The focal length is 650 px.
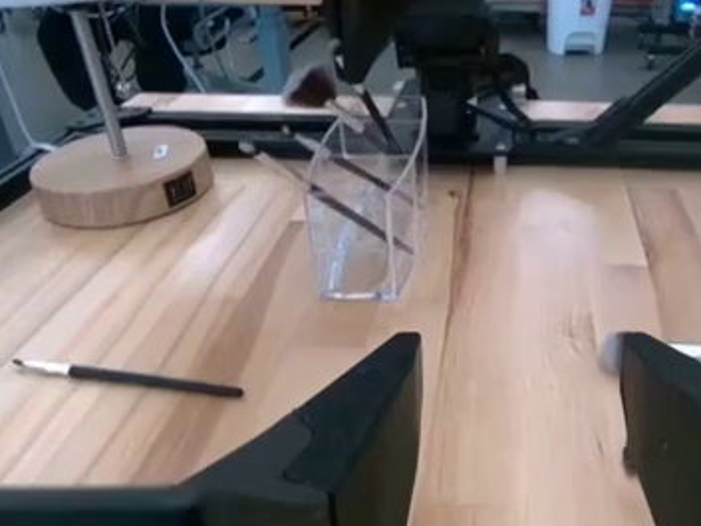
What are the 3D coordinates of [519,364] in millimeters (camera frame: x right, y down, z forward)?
(99, 59, 366)

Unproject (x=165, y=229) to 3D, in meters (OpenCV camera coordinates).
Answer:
(-0.142, -0.027, 0.540)

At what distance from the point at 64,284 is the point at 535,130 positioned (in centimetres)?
41.5

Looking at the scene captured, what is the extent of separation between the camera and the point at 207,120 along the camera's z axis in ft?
2.291

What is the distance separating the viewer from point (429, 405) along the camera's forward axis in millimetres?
347

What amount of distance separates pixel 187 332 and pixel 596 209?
0.327 m

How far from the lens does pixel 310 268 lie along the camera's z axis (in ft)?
1.554

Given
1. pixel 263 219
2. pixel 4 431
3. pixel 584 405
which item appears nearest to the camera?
pixel 584 405

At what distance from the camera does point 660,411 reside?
0.268ft

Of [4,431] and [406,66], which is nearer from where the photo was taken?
[4,431]

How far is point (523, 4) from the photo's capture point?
12.480 feet

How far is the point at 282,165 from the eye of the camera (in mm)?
631

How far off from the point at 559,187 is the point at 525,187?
0.098ft

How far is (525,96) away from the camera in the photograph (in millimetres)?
717

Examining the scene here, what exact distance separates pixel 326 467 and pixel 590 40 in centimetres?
378.3

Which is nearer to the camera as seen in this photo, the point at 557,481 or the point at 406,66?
the point at 557,481

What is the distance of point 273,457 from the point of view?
0.068 meters

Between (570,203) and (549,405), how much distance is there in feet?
0.782

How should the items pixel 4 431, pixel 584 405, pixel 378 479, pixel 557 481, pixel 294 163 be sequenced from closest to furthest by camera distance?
1. pixel 378 479
2. pixel 557 481
3. pixel 584 405
4. pixel 4 431
5. pixel 294 163

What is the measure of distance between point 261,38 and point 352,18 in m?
1.821

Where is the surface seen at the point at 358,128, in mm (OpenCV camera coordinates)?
(8, -106, 512)

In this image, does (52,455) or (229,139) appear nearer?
(52,455)

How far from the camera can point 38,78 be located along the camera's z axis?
9.531 feet
